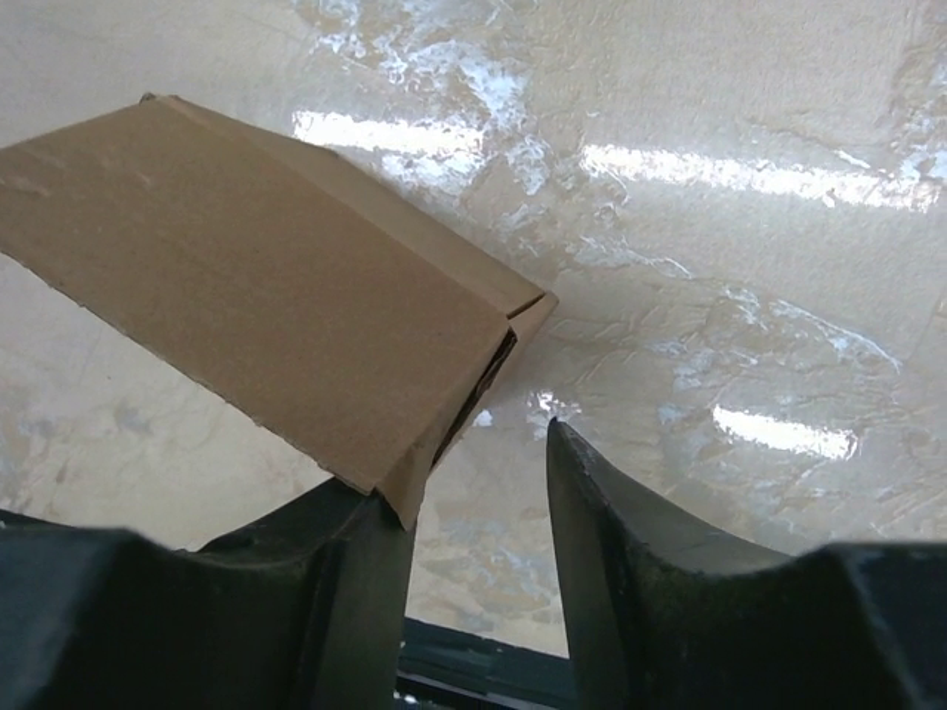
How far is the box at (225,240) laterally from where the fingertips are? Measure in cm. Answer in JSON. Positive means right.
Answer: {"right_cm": -5.3}
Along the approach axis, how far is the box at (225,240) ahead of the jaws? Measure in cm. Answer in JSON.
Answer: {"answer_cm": 1.6}
